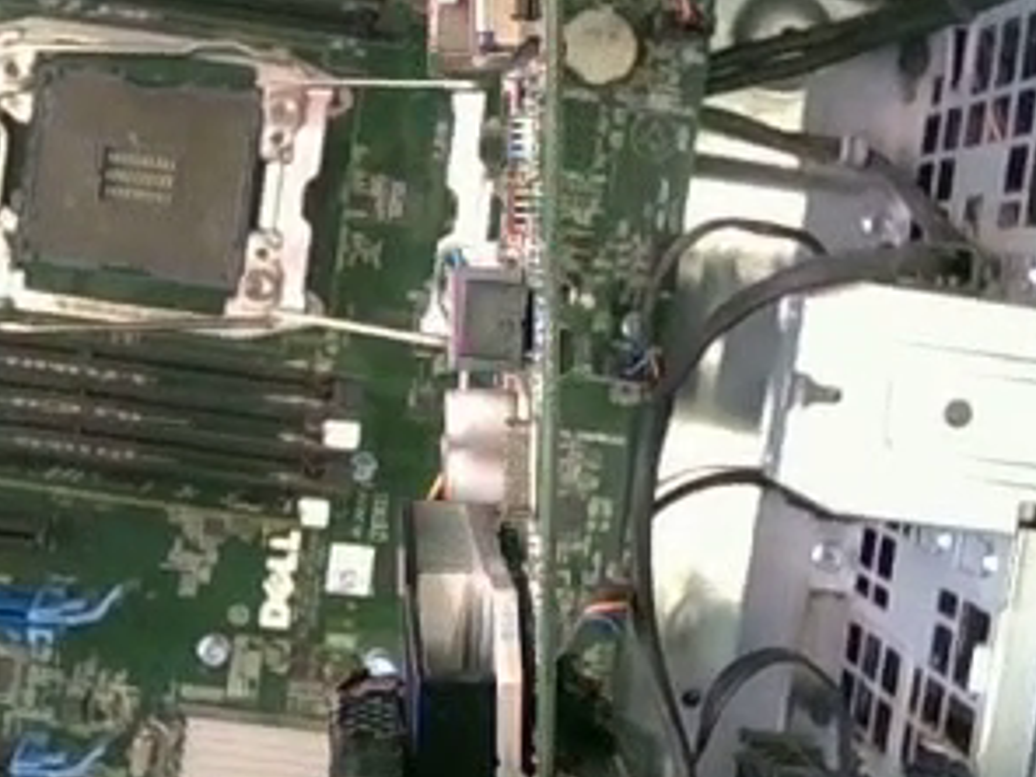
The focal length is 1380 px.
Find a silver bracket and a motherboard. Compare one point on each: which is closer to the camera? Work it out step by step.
Silver bracket: at (943, 407), depth ≈ 28.8 cm
Motherboard: at (33, 271), depth ≈ 35.9 cm
Compare the depths: 28.8 < 35.9
Answer: silver bracket
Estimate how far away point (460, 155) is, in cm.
36.2
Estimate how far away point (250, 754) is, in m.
0.359
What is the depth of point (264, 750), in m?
0.360
